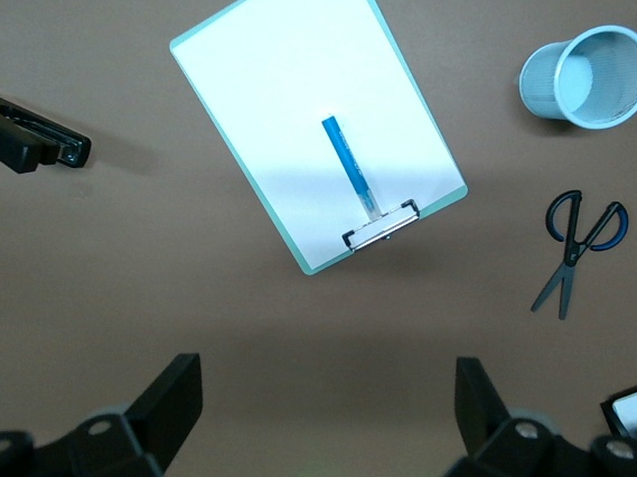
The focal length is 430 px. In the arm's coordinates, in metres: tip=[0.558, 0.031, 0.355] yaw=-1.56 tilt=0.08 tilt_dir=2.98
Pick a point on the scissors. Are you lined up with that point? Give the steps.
Scissors: at (563, 276)
Going straight down, the gripper lands at: (353, 201)
Error right in the picture ≈ 0.257 m
Error up in the picture ≈ -0.095 m
Picture right, in the arm's axes = (cos(yaw), sin(yaw)) = (cos(-1.56), sin(-1.56)) = (0.011, -1.000)
Picture up, in the arm's axes = (-sin(yaw), cos(yaw)) = (1.000, 0.011)
Move = error right × picture right + error up × picture up = 0.257 × (0.011, -1.000) + (-0.095) × (1.000, 0.011) = (-0.092, -0.258) m
Target = tip + move = (0.558, 0.031) + (-0.092, -0.258) = (0.466, -0.227) m
Distance to move = √((-0.092)² + (-0.258)²) = 0.274 m
Lined up (within 0.02 m)? 0.274 ≥ 0.02, so no
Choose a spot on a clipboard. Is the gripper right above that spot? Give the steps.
Clipboard: at (305, 52)
Going straight down, the gripper lands at: (353, 201)
Error right in the picture ≈ -0.051 m
Error up in the picture ≈ 0.168 m
Picture right, in the arm's axes = (cos(yaw), sin(yaw)) = (cos(-1.56), sin(-1.56)) = (0.011, -1.000)
Picture up, in the arm's axes = (-sin(yaw), cos(yaw)) = (1.000, 0.011)
Move = error right × picture right + error up × picture up = -0.051 × (0.011, -1.000) + 0.168 × (1.000, 0.011) = (0.167, 0.053) m
Target = tip + move = (0.558, 0.031) + (0.167, 0.053) = (0.725, 0.084) m
Distance to move = √(0.167² + 0.053²) = 0.175 m
Lined up (within 0.02 m)? 0.175 ≥ 0.02, so no
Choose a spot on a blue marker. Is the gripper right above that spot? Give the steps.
Blue marker: at (331, 129)
Going straight down, the gripper lands at: (353, 201)
Error right in the picture ≈ -0.023 m
Error up in the picture ≈ 0.084 m
Picture right, in the arm's axes = (cos(yaw), sin(yaw)) = (cos(-1.56), sin(-1.56)) = (0.011, -1.000)
Picture up, in the arm's axes = (-sin(yaw), cos(yaw)) = (1.000, 0.011)
Move = error right × picture right + error up × picture up = -0.023 × (0.011, -1.000) + 0.084 × (1.000, 0.011) = (0.084, 0.024) m
Target = tip + move = (0.558, 0.031) + (0.084, 0.024) = (0.642, 0.055) m
Distance to move = √(0.084² + 0.024²) = 0.087 m
Lined up (within 0.02 m)? 0.087 ≥ 0.02, so no
